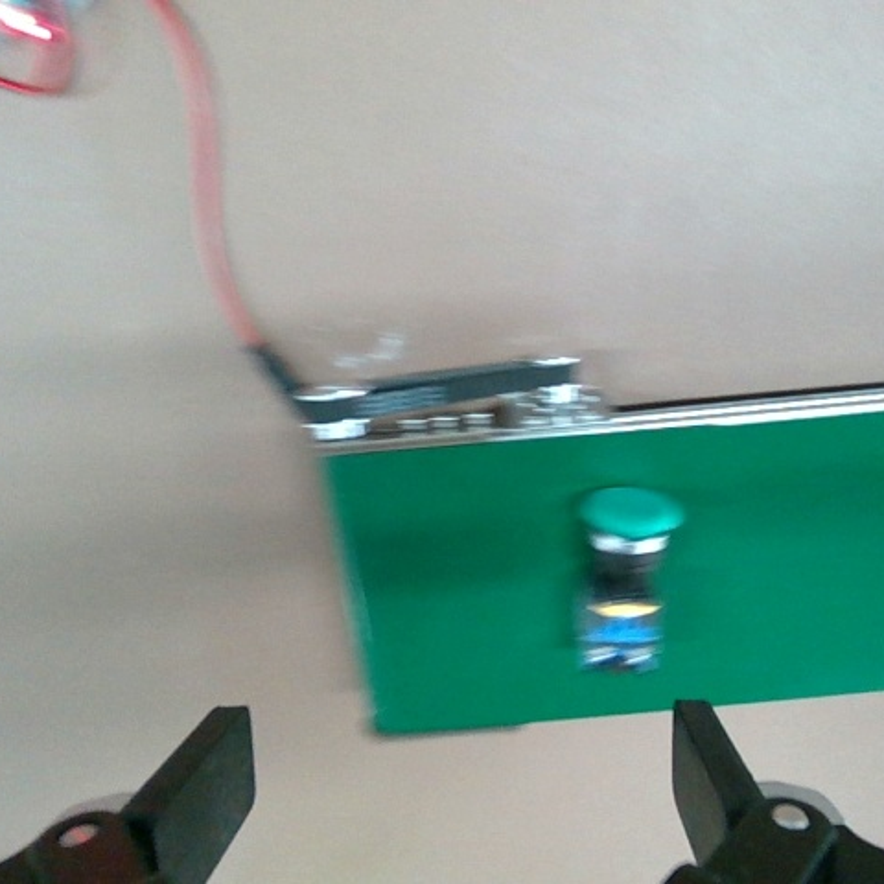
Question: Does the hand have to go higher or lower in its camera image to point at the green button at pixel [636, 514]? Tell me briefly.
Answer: Up.

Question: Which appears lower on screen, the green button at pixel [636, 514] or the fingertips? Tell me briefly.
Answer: The fingertips are lower in the 2D image.

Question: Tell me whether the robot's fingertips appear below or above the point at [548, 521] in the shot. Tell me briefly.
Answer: In the shot, the robot's fingertips are below the point at [548, 521].

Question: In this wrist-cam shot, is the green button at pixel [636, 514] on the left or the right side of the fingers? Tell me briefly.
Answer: The answer is right.

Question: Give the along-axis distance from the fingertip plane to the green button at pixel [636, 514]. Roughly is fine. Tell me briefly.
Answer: Approximately 6 inches.

